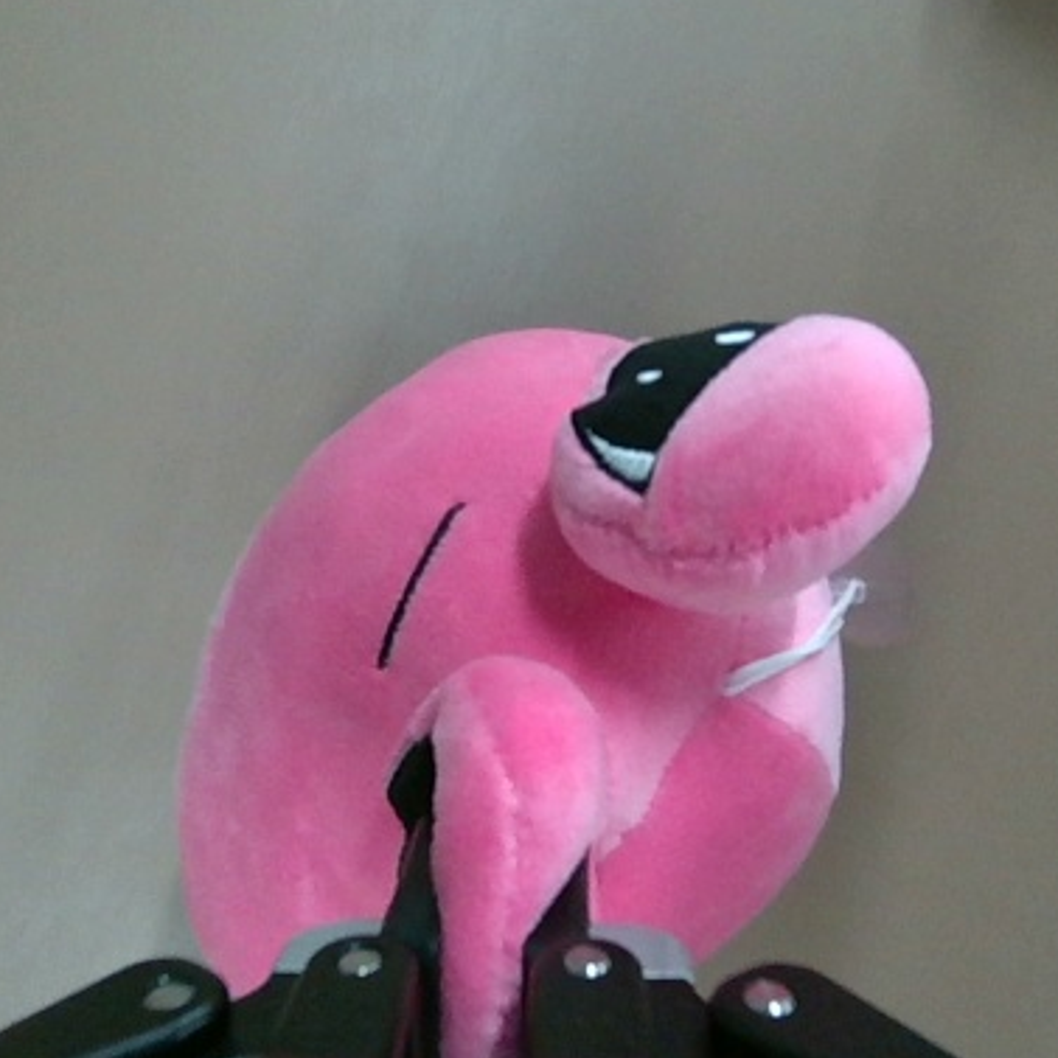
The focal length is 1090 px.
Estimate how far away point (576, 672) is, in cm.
17.0
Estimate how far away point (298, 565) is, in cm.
18.8
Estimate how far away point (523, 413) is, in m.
0.189
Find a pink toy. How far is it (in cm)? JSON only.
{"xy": [551, 565], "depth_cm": 17.5}
